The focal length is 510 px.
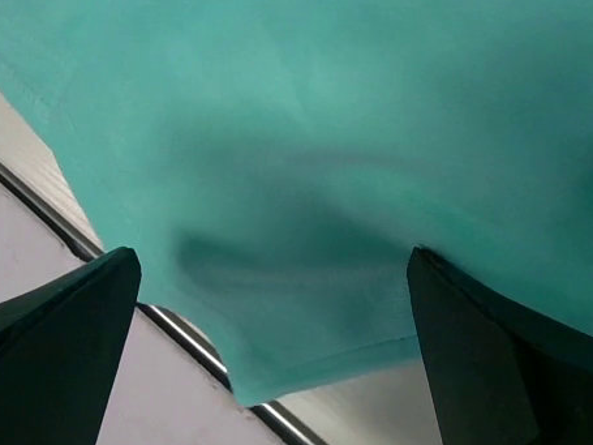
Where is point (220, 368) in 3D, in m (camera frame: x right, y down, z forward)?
(-0.032, 0.061, 0.217)

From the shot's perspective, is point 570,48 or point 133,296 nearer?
point 570,48

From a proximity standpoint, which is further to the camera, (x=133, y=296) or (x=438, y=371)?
(x=133, y=296)

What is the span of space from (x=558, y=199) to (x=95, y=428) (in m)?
0.122

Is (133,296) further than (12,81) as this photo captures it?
No

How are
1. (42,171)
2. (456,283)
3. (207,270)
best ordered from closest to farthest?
(456,283)
(207,270)
(42,171)

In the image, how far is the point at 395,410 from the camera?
0.582 feet

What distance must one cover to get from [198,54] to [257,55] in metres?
0.021

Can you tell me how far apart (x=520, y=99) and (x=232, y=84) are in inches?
3.10

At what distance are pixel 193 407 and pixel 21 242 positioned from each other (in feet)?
0.385

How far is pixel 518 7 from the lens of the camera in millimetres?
105

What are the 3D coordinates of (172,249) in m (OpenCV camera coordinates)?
(-0.047, 0.010, 0.193)

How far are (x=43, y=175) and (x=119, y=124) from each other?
2.48 inches

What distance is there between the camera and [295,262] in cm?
16.8

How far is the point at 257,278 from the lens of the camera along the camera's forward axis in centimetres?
18.0

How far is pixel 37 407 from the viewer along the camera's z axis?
0.093 m

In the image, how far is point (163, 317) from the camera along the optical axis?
0.728ft

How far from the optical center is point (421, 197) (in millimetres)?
136

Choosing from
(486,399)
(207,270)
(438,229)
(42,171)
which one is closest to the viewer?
(486,399)

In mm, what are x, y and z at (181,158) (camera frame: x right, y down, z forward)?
(-39, -22, 173)

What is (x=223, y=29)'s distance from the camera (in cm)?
14.2

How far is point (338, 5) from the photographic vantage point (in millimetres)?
124

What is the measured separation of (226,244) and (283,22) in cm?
7.9
